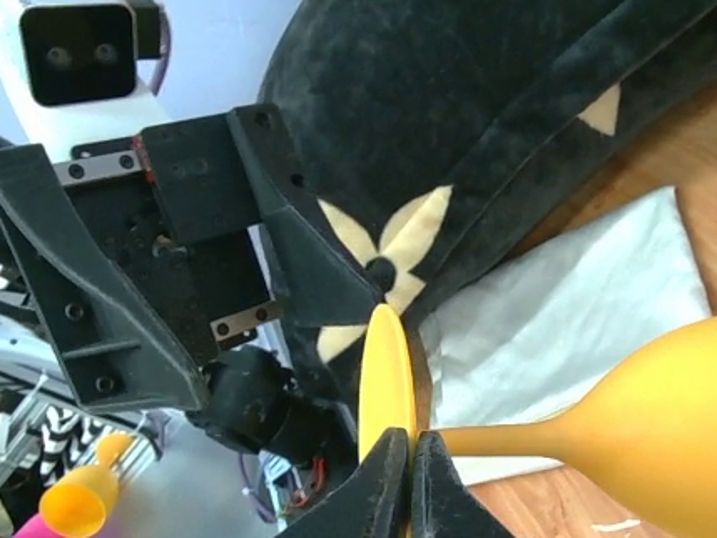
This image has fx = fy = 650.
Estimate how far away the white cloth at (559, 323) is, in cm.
51.4
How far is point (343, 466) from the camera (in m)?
0.625
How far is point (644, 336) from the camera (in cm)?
44.7
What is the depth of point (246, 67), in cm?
74.7
